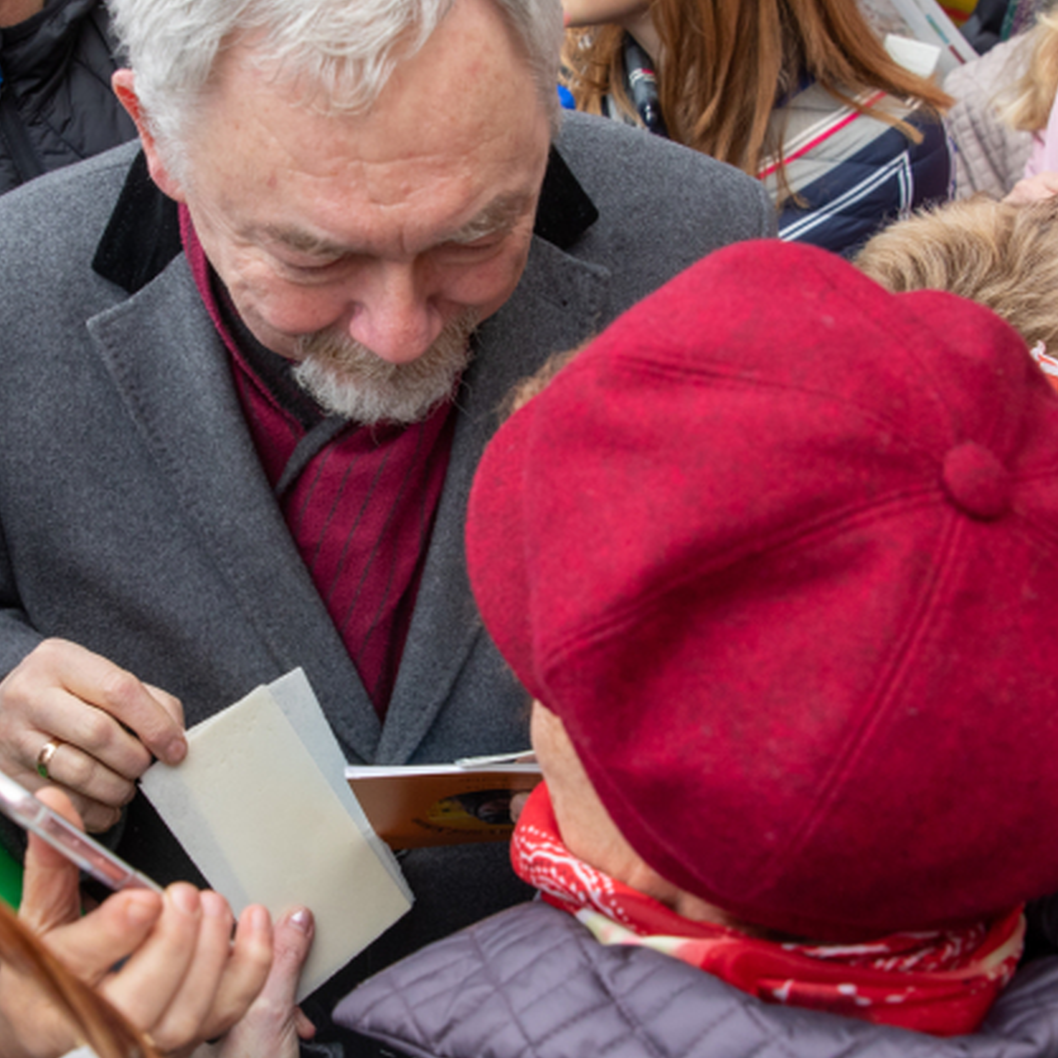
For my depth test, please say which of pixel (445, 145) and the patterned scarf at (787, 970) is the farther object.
Pixel (445, 145) is the more distant one.
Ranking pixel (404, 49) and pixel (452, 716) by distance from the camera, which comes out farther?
Probably pixel (452, 716).
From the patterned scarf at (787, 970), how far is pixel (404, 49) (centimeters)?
Straight line: 47.6 cm.
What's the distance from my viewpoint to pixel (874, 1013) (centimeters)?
Pixel (874, 1013) sits about 67.0 cm away.
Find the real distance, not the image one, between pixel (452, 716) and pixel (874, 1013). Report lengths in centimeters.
Estimated: 43.4 cm.
